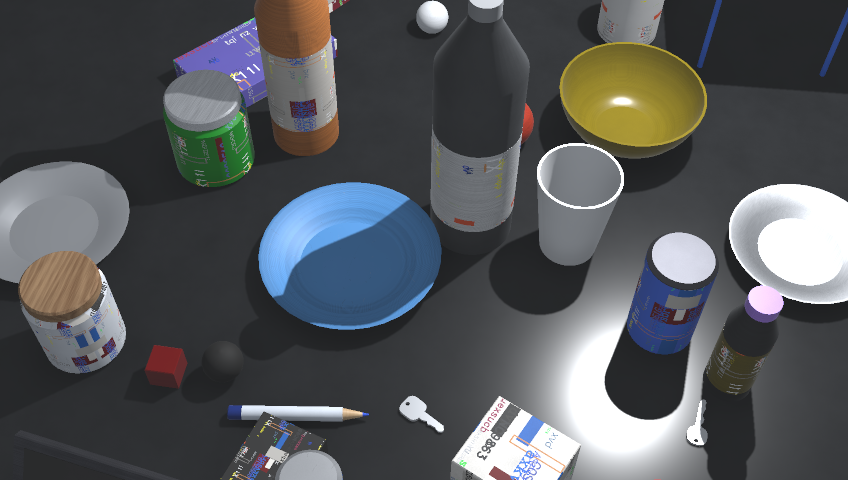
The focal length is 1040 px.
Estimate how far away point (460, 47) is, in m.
0.91
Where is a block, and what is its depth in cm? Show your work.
Location: (166, 366)
Endpoints: (163, 385), (168, 347)
Size in pixels = sqrt((168 - 163)**2 + (385 - 347)**2) = 38 px
Physical size ~ 3.6 cm
Distance = focal length * physical size / size in pixels = 1040 * 3.6 / 38 = 98.5 cm
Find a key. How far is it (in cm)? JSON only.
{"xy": [419, 413], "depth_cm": 99.1}
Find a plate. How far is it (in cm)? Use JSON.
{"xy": [794, 241], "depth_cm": 111.7}
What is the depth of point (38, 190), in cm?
114.7
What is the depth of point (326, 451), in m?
0.96
